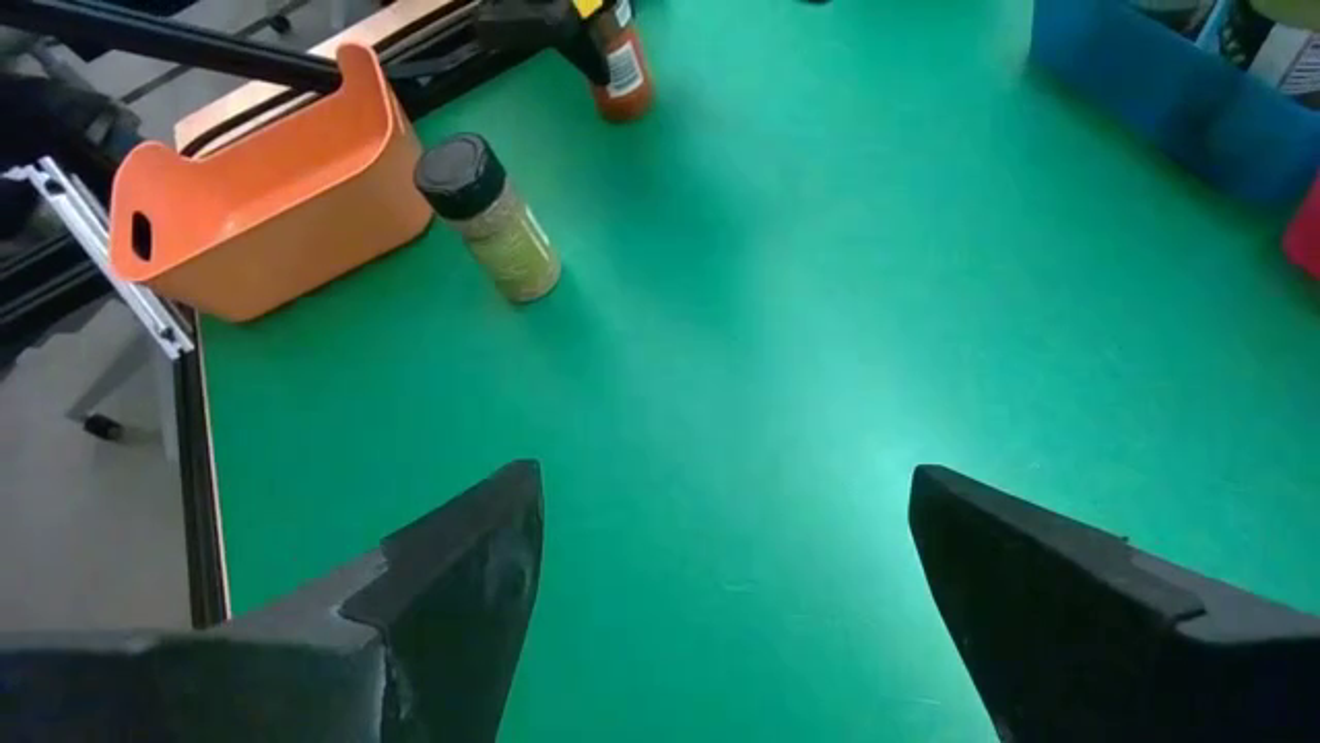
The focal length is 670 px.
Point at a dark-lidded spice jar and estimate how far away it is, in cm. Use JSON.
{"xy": [460, 176], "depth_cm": 34.7}
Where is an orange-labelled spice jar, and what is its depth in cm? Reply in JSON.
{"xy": [625, 95], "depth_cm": 47.2}
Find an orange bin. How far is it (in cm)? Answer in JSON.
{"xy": [295, 217], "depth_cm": 41.8}
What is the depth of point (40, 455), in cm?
163.4
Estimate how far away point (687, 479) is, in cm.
36.1
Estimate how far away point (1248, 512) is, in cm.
29.2
